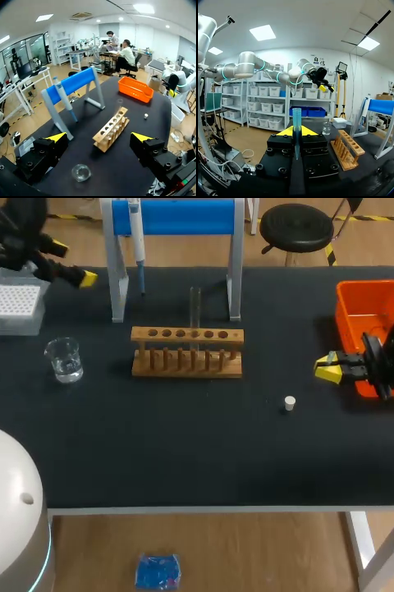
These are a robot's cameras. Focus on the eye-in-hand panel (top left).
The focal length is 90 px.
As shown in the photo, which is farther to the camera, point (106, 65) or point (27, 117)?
point (106, 65)

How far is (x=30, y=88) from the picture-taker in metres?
2.40

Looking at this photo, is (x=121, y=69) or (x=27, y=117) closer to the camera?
(x=27, y=117)

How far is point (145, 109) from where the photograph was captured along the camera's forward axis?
0.56 meters

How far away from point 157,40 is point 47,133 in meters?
5.67

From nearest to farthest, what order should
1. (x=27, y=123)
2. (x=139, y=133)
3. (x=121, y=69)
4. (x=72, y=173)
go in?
(x=72, y=173), (x=139, y=133), (x=27, y=123), (x=121, y=69)

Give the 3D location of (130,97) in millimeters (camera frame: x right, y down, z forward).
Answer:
(255, -3, 659)

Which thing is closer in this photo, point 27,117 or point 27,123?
point 27,123

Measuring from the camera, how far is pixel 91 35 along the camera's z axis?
4.88 meters

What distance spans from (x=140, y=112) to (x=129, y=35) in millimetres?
5541

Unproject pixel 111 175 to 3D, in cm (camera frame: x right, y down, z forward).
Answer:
(5.7, 32.7, 25.8)

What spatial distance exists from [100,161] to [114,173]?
0.09 m

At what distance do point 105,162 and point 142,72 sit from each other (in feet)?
11.96

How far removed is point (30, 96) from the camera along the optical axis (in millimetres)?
2053

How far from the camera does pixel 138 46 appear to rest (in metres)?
4.09

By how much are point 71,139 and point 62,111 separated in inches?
8.87

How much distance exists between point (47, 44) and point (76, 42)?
193.2 cm

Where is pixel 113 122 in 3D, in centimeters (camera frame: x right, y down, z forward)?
(7.3, 11.3, 38.9)

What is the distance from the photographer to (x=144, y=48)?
3.94 meters

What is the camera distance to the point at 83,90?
214.6 centimetres

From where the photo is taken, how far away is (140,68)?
354.3cm

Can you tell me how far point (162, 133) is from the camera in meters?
0.40

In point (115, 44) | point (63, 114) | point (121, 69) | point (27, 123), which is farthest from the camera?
point (121, 69)
